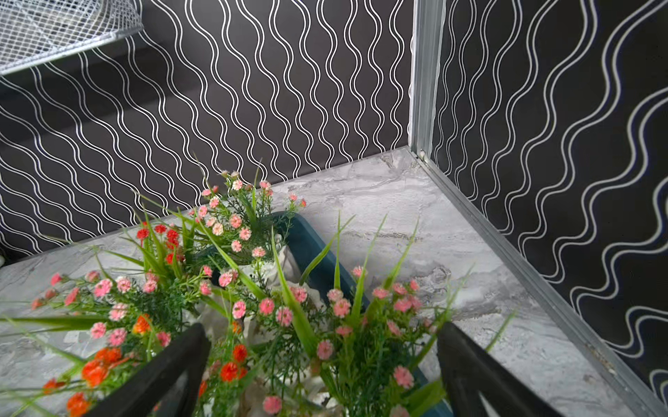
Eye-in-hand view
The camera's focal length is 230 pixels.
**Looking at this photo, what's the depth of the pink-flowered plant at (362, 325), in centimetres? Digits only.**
14.7

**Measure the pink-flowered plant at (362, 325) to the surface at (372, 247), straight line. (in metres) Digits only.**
0.223

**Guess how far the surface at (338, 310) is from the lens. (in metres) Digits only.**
0.137

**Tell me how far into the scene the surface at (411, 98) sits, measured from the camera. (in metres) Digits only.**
0.490

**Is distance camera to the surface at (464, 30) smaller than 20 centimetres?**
no

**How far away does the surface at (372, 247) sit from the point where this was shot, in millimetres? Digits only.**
364

